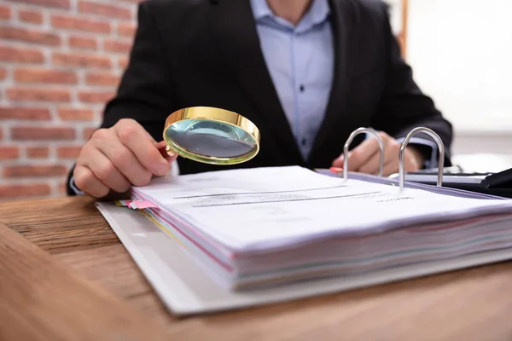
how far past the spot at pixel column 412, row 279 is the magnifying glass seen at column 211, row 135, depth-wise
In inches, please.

It's 6.8 inches farther away.

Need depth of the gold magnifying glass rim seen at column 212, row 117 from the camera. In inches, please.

Roughly 27.7 inches.

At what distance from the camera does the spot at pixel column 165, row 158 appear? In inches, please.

33.2 inches from the camera.

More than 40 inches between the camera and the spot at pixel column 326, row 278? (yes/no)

no

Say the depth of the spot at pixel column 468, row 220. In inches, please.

Close to 24.2 inches.

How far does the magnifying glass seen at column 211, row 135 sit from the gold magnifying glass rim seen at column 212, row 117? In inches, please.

I get 2.0 inches.

